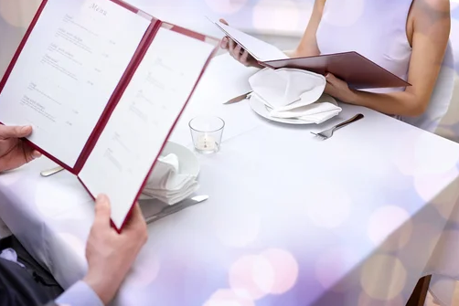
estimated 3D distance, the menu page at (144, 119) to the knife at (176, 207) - 0.21m
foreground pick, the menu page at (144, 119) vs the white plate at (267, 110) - The menu page
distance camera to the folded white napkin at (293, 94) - 1.77m
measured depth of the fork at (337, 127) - 1.74m
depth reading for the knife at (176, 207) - 1.43m
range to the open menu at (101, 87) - 1.43m
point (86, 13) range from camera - 1.49m
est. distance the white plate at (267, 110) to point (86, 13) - 0.49m
